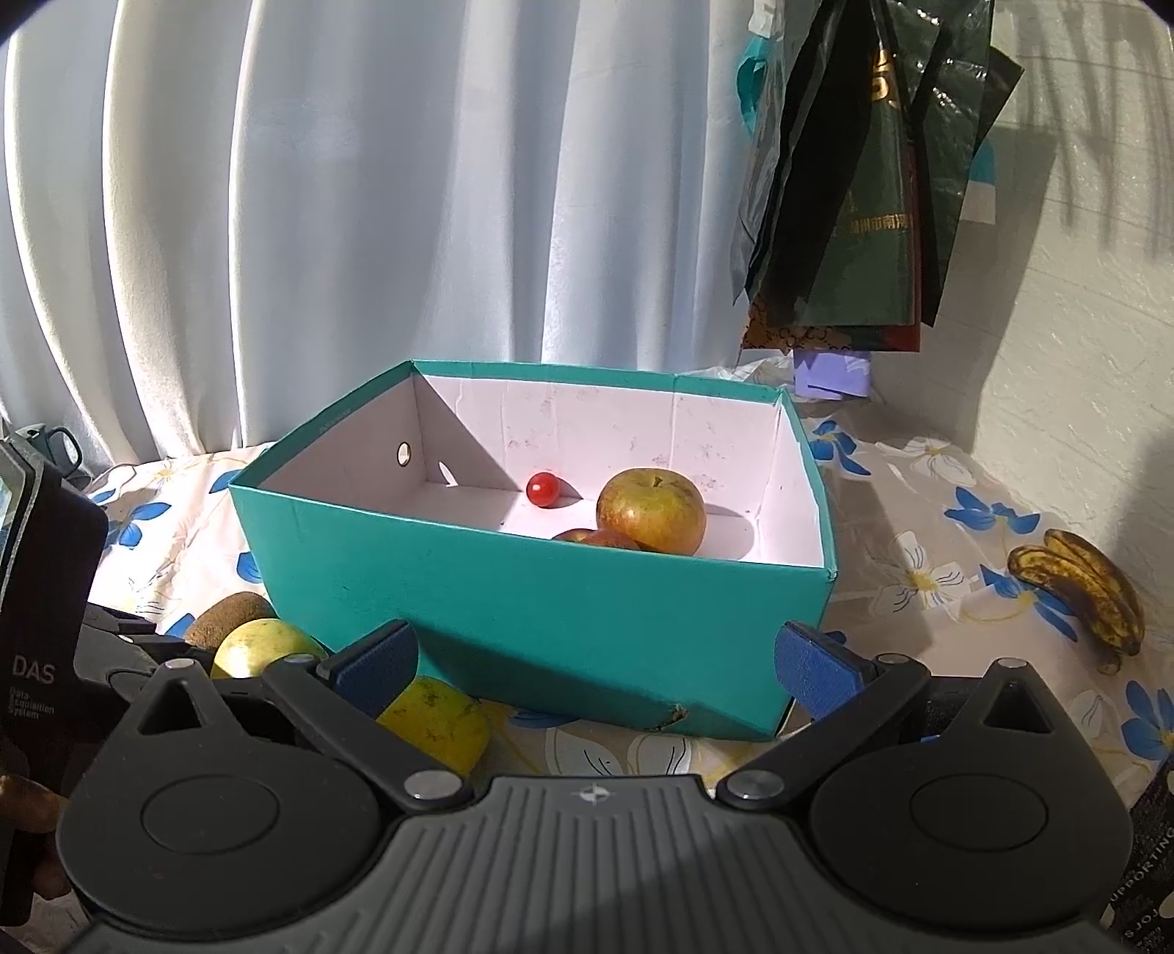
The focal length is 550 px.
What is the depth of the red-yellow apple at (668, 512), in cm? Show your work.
Physical size ≈ 6.9 cm
Edges: (602, 490), (705, 525)
Size in pixels = √((705 − 602)² + (525 − 490)²) = 109 px
Depth = focal length × physical size / size in pixels = 550 × 6.9 / 109 = 34.8 cm
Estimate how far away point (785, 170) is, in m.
0.34
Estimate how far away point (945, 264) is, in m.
0.35
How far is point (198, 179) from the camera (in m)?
0.36
